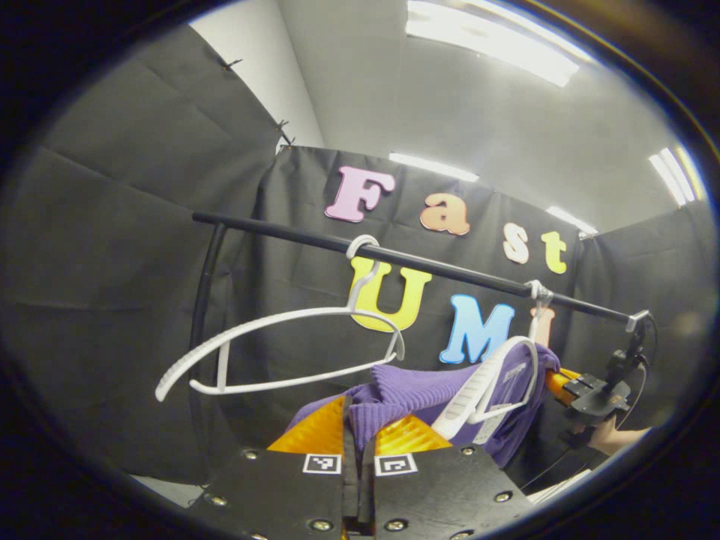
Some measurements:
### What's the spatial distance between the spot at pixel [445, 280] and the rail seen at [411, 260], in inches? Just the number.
30.0

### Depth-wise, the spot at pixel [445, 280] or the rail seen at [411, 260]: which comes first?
rail seen at [411, 260]

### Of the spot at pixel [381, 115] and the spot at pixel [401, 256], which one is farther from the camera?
spot at pixel [381, 115]

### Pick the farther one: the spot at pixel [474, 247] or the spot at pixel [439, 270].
spot at pixel [474, 247]

